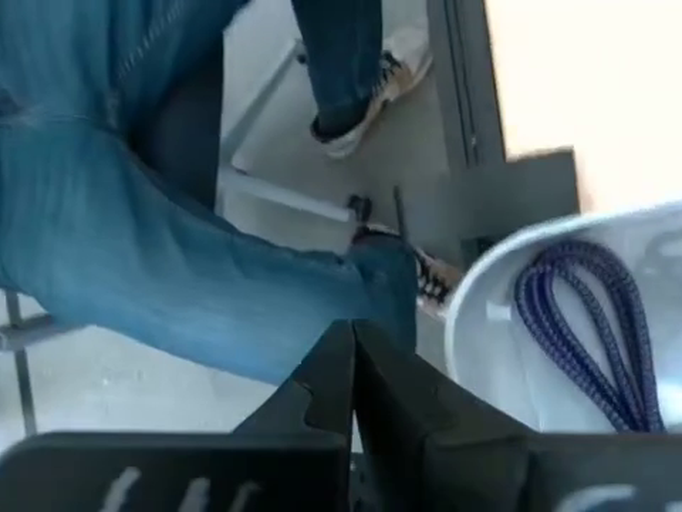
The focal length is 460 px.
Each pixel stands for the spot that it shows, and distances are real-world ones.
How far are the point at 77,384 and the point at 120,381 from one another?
0.188 meters

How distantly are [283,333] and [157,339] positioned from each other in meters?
0.142

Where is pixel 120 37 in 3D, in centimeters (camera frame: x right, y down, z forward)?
(-24.1, -23.8, 48.1)

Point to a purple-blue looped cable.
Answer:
[578, 334]

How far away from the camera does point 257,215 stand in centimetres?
102.2

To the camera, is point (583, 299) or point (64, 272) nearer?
point (583, 299)

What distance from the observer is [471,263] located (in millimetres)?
169

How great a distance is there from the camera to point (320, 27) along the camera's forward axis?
2.207 feet

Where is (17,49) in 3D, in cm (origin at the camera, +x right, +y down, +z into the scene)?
(-35.0, -22.4, 46.8)

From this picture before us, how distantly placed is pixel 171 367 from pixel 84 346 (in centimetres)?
33.1

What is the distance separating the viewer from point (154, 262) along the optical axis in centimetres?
43.2

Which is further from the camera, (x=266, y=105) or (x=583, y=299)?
(x=266, y=105)

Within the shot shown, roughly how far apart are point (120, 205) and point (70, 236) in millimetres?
66

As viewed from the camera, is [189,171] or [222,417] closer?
[189,171]

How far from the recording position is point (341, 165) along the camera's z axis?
94.7cm

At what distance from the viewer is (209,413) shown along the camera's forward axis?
112.9 cm

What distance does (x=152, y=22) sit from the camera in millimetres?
491

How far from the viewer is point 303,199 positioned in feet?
3.057
